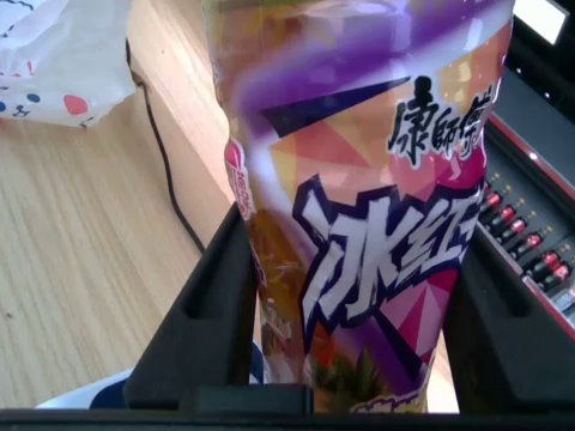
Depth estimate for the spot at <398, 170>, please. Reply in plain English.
The range from the camera to the spot at <398, 170> is 6.9 cm.
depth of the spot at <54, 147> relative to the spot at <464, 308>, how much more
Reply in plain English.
From the viewpoint, the spot at <54, 147> is farther than the spot at <464, 308> by approximately 25.1 cm.
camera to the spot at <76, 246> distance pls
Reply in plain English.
From the viewpoint of this photo, the spot at <76, 246> is 28.0 cm away.
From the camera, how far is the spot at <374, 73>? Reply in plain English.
From where the picture was taken, the spot at <374, 73> is about 6.0 cm away.
